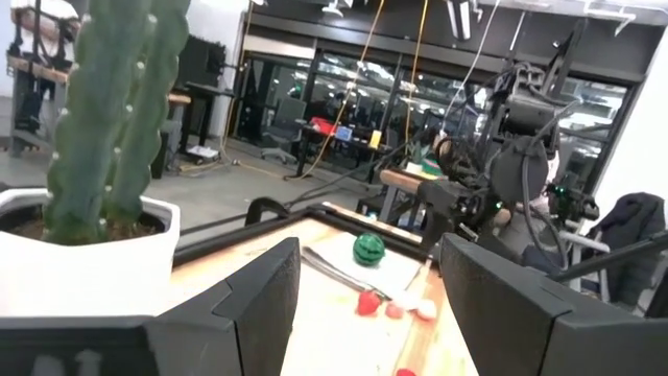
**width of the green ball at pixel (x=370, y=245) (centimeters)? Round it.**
6 cm

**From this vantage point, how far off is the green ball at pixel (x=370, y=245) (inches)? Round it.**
25 in

